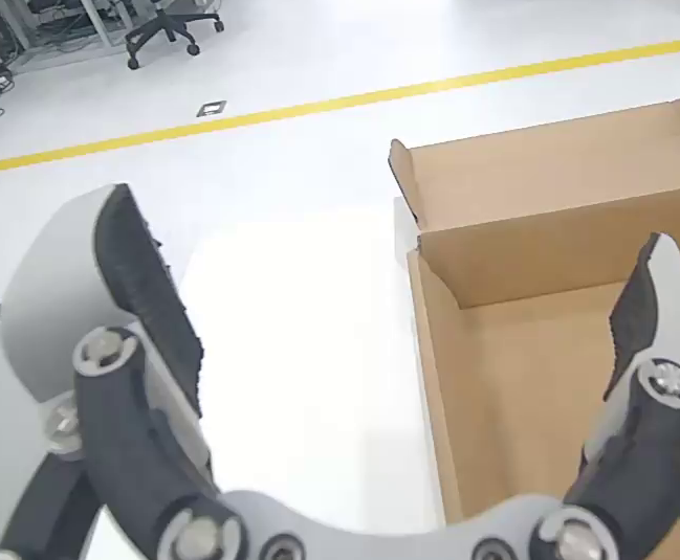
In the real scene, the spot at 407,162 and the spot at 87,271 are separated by 461 mm, point to point.
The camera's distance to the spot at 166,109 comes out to 2435 mm.
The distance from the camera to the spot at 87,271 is 92 mm.
